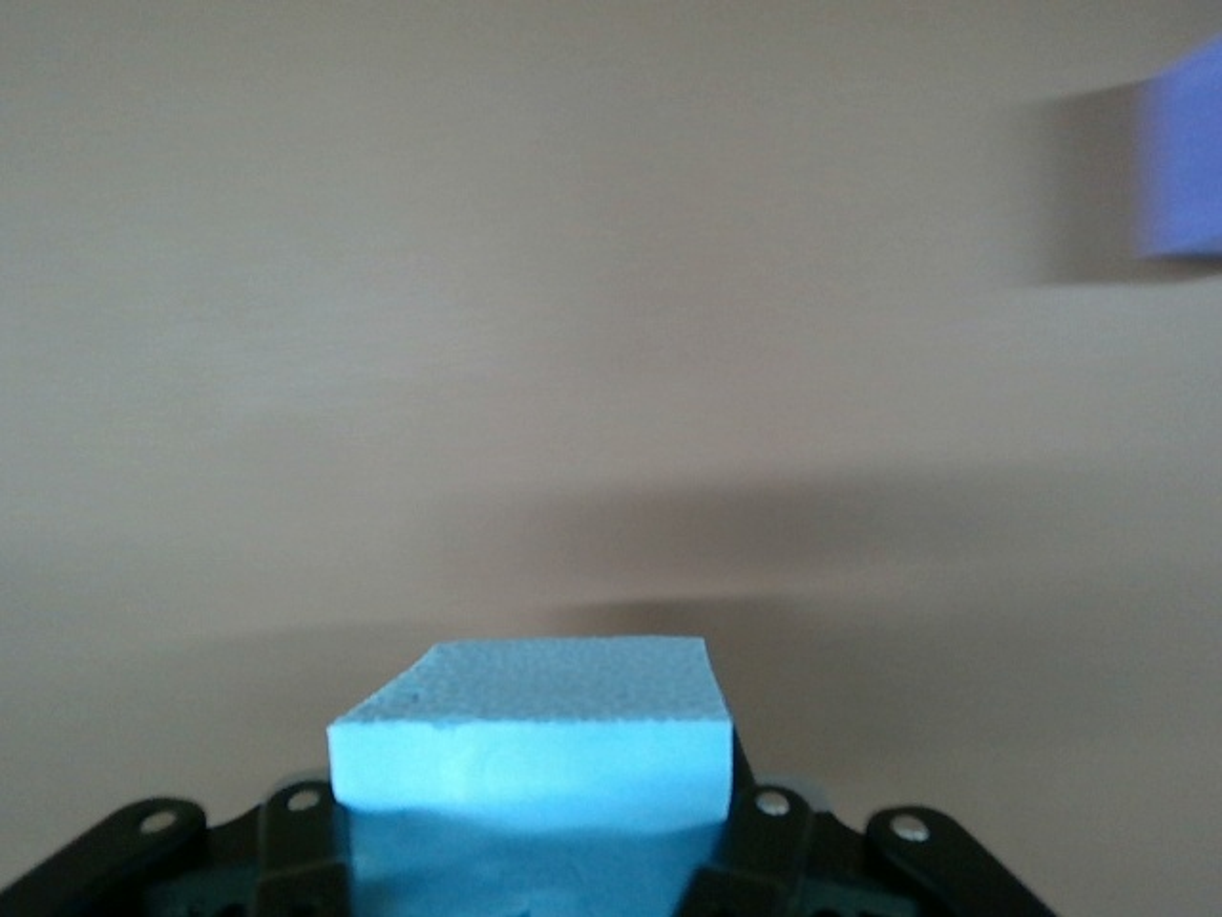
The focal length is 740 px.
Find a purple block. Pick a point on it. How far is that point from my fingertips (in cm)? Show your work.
Where the fingertips would meet: pixel (567, 730), depth ≈ 16.4 cm
Purple block: pixel (1180, 125), depth ≈ 23.7 cm
Forward = object depth − fingertip depth = 23.7 − 16.4 = 7.3 cm
Right of the fingertips ≈ 19.3 cm
Down from the fingertips ≈ -16.8 cm
Total distance = √(forward² + right² + down²) = √(7.3² + 19.3² + (-16.8)²) = 26.6 cm
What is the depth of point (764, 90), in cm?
24.9
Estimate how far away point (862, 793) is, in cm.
26.4
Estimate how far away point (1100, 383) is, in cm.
25.7
